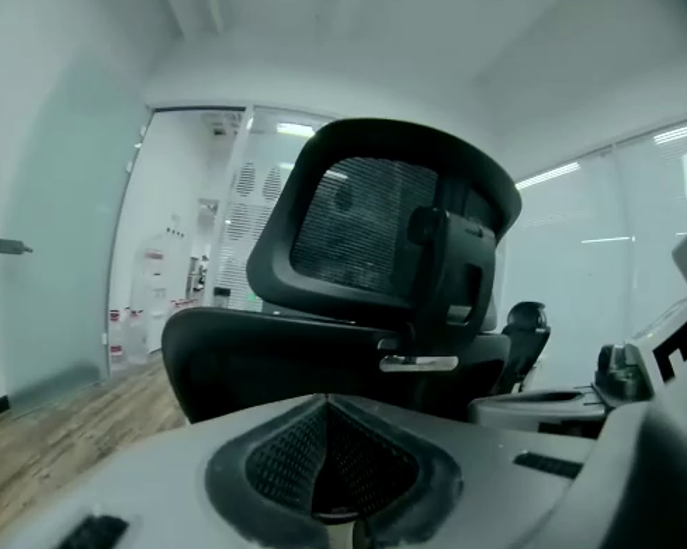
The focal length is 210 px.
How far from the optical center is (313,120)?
1524mm

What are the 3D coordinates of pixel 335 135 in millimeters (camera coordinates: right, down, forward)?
(-6, -126, 176)

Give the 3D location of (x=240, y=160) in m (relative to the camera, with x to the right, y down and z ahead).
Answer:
(-0.752, -0.874, 1.400)

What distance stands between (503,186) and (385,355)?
22.5 cm

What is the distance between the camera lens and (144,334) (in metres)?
1.580

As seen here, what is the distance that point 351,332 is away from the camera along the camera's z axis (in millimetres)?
176

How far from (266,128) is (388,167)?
69.32 inches

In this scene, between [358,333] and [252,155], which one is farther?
[252,155]

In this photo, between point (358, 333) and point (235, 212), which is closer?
point (358, 333)

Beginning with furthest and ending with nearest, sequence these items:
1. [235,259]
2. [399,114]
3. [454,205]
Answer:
[399,114], [235,259], [454,205]

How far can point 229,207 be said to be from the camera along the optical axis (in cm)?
138.6

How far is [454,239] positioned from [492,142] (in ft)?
9.256

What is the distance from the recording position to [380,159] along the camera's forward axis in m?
0.187

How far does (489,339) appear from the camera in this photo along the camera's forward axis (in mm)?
231

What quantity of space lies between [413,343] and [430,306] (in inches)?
1.35

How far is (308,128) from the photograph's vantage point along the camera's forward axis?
1.516m

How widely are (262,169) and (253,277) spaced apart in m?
1.573

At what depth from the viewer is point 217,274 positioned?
132.4cm

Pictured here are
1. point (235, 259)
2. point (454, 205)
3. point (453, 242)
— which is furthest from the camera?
point (235, 259)

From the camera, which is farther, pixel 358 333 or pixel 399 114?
pixel 399 114

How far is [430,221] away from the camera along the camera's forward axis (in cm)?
17.1

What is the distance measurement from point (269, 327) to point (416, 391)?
6.36 inches

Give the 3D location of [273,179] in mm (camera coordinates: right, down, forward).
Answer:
(-509, -720, 1465)
